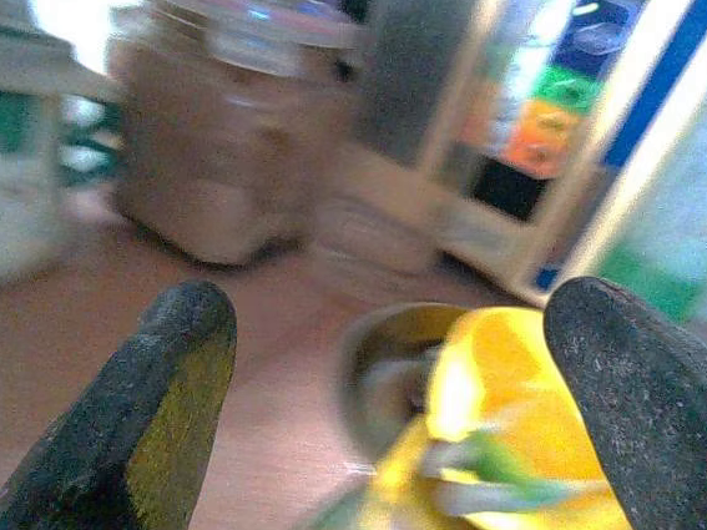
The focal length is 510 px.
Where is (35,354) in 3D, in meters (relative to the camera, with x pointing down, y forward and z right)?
(0.039, 0.217, -0.137)

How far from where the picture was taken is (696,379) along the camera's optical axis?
0.211ft

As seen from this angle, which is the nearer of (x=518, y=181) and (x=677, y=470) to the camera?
(x=677, y=470)

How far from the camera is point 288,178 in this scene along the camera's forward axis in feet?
0.930

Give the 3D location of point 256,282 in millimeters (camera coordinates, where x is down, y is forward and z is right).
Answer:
(11, 303, -58)

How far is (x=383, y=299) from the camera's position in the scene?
12.63 inches

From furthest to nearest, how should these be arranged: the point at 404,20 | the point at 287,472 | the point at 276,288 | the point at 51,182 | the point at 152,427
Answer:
the point at 276,288, the point at 404,20, the point at 51,182, the point at 287,472, the point at 152,427

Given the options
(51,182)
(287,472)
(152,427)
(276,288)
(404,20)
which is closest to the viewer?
(152,427)

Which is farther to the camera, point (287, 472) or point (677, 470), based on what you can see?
point (287, 472)

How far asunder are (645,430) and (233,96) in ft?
0.736

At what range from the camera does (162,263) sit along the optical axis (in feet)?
0.959

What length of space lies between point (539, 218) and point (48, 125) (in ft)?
0.890

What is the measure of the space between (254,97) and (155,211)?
0.307 feet

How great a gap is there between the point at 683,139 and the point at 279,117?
21.8cm

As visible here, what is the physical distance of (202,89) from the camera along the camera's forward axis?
0.244 metres

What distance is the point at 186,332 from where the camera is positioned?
7.8cm

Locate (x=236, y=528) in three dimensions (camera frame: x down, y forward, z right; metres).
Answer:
(0.094, 0.178, -0.042)

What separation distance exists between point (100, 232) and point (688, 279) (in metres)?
0.344

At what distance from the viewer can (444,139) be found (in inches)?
12.41

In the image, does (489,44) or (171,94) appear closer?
(171,94)

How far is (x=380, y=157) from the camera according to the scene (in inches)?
12.19

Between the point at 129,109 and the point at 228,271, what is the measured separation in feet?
0.340

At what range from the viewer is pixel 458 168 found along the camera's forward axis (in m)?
0.330
